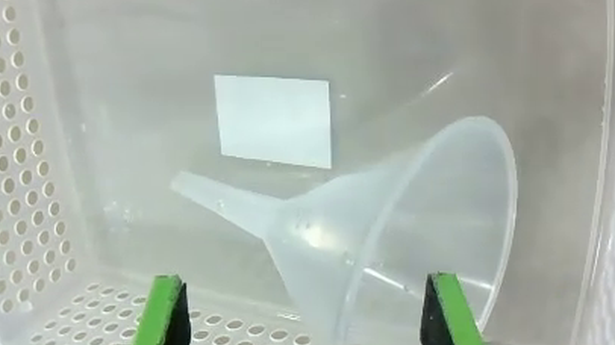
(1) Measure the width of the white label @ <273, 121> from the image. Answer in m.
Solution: 0.036 m
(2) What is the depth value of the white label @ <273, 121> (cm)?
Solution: 22.2 cm
